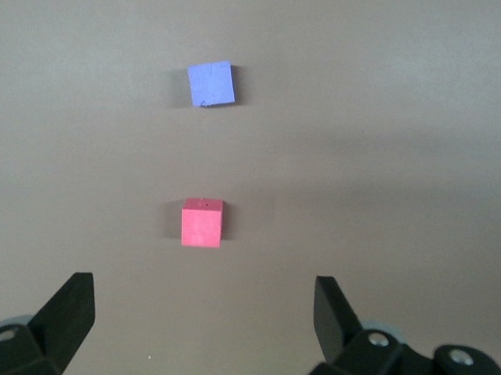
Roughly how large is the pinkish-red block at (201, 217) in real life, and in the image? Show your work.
Real size ≈ 7.6 cm
Opposite edges: (200, 245), (203, 198)
Apparent size = sqrt((203 - 200)^2 + (245 - 198)^2) = 47 px
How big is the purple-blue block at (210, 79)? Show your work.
Real size ≈ 6.1 cm
Opposite edges: (208, 63), (214, 105)
Apparent size = sqrt((214 - 208)^2 + (105 - 63)^2) = 42 px
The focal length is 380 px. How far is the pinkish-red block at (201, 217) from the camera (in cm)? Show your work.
Depth = focal length * real size / apparent size = 380 * 7.6 / 47 = 61.4 cm
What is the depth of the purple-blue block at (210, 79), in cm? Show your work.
Depth = focal length * real size / apparent size = 380 * 6.1 / 42 = 55.2 cm
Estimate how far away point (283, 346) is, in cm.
66.4
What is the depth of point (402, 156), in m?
0.608
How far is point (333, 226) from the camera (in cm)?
62.8
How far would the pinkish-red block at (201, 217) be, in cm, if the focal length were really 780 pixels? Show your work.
Depth = focal length * real size / apparent size = 780 * 7.6 / 47 = 126.1 cm
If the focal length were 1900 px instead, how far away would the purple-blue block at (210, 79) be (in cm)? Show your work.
Depth = focal length * real size / apparent size = 1900 * 6.1 / 42 = 276.0 cm
